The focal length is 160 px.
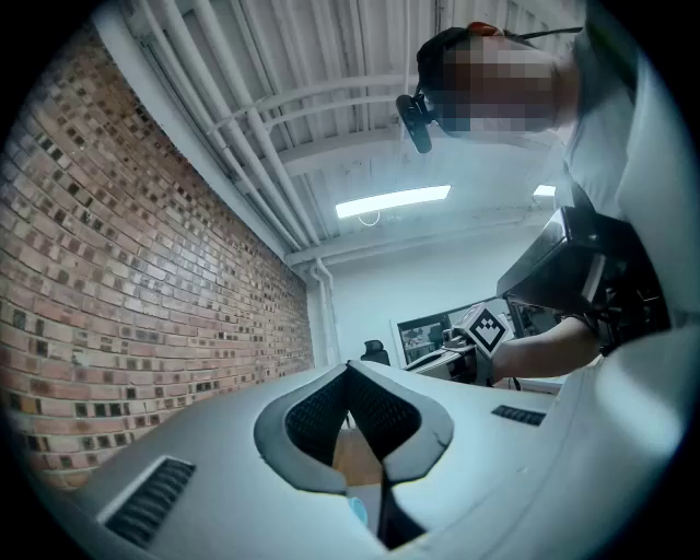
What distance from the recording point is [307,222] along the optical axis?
1.82 m

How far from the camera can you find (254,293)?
1.36 m

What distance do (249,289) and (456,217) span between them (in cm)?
312.3

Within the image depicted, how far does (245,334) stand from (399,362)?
208.7cm

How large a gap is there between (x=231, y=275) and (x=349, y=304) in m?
1.80

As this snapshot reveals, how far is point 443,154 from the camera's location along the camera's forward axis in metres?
1.56

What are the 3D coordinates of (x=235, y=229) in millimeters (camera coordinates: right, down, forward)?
(-1002, -409, 1242)

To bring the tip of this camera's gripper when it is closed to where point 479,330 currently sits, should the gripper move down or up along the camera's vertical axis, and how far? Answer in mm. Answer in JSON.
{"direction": "down", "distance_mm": 31}

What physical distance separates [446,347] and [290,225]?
73.55 inches

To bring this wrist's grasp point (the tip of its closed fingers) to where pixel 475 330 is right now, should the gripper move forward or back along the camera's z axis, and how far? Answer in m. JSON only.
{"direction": "forward", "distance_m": 0.098}

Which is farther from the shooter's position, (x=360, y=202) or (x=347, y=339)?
(x=347, y=339)

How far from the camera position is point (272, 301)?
166.1 centimetres

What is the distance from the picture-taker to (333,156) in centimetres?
126.8

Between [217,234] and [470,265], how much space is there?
365.5cm

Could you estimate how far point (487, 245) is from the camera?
2.79m

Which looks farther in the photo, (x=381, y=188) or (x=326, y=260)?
(x=326, y=260)

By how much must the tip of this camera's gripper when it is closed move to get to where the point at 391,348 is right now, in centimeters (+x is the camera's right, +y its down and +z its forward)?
(60.5, 104.3, 220.6)

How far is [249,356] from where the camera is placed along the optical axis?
108.4 centimetres

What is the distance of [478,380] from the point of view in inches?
7.43

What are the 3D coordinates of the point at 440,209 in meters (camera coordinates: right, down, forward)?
(1.513, -1.117, 2.456)

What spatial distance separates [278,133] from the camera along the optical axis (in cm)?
118.4

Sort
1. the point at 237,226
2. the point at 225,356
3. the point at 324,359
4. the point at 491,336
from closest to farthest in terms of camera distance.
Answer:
1. the point at 491,336
2. the point at 225,356
3. the point at 237,226
4. the point at 324,359

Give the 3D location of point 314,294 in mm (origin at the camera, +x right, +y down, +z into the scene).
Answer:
(-622, 332, 2803)

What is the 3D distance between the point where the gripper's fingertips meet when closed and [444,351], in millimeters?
235

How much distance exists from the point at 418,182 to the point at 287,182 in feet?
5.46

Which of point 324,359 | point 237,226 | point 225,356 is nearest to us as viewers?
point 225,356
